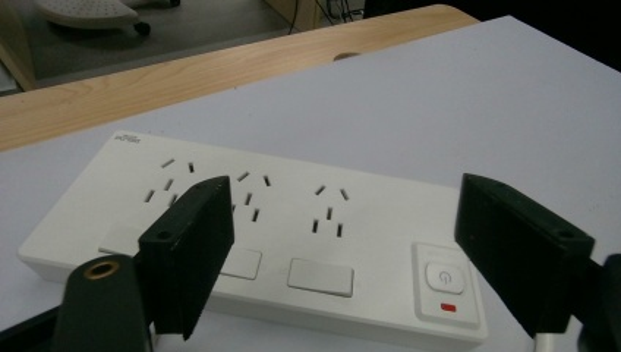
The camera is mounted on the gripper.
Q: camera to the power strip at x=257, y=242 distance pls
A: 15.4 cm
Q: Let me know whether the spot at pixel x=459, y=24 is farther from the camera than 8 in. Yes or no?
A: yes
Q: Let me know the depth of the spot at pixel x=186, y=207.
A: 7.9 cm
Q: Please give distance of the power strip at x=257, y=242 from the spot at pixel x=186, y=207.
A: 7.9 cm
